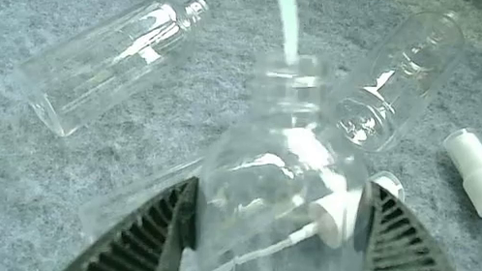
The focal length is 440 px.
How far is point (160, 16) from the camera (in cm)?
28.9
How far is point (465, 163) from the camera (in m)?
0.214
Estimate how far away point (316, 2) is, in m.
0.309
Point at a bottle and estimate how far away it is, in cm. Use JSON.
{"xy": [87, 74], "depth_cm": 25.3}
